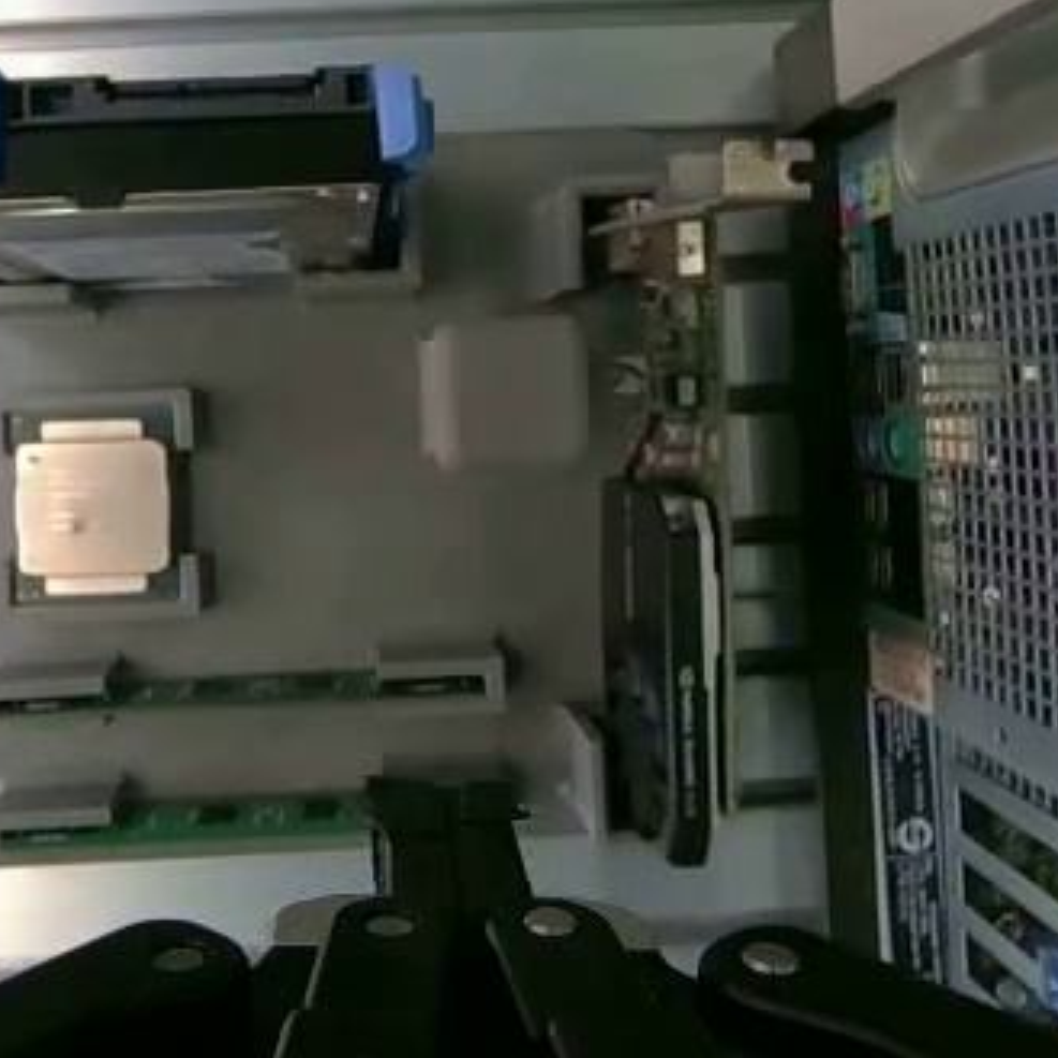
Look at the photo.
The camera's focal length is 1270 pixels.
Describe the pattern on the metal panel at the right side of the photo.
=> It has a grid of many small holes, like a mesh.
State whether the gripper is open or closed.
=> Closed, or nearly so
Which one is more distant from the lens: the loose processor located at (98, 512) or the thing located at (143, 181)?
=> the loose processor
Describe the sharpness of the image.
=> Slightly blurry and low in detail
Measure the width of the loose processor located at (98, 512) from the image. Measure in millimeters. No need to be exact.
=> 45 millimetres
